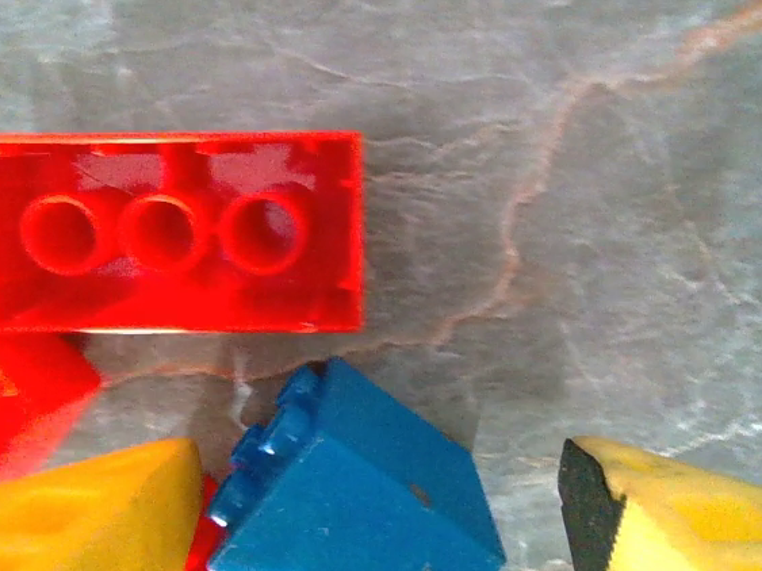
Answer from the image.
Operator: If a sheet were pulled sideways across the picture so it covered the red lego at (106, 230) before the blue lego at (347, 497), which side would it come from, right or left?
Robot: left
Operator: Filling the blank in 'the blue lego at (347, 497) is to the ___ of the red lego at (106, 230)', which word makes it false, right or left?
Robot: left
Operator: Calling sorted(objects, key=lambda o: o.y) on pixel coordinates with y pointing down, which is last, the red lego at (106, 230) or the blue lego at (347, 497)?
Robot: the blue lego
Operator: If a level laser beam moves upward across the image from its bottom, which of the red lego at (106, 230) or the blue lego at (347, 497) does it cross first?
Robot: the blue lego
